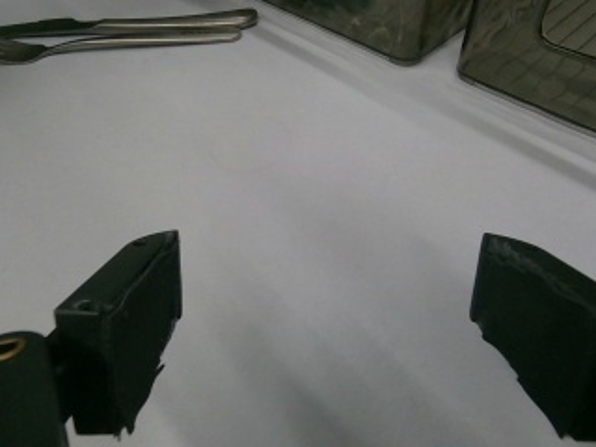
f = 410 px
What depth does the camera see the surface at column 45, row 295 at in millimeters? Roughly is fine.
153mm
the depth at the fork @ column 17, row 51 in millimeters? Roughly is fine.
265mm
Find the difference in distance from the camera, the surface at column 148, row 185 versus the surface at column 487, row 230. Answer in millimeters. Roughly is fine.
28mm
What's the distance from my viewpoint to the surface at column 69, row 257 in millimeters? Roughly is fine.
163mm
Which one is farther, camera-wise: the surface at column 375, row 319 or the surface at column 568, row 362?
the surface at column 375, row 319
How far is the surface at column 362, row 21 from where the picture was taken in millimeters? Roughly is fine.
225mm
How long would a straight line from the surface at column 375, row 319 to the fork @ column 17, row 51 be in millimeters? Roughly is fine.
291mm
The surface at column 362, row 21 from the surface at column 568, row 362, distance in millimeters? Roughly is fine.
209mm
